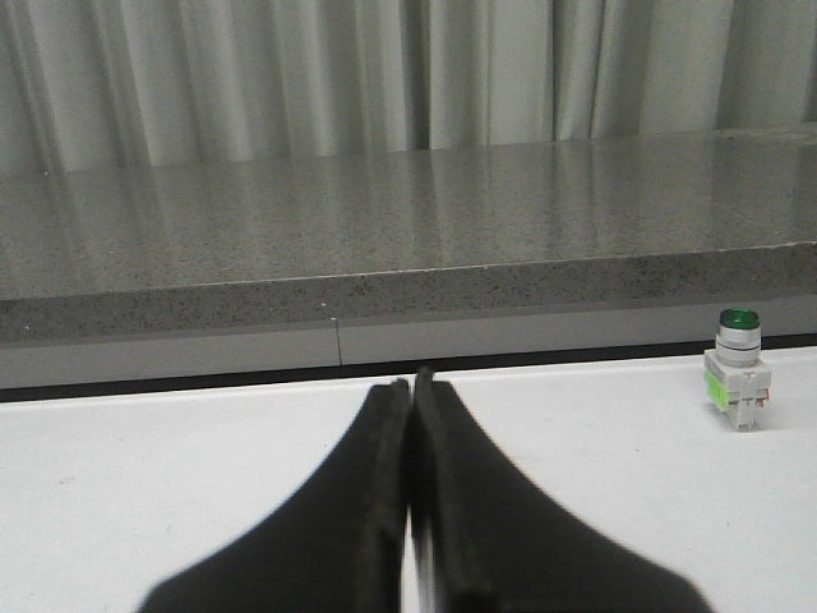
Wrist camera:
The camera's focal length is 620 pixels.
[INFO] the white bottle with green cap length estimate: 8 centimeters
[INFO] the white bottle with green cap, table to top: 8 centimeters
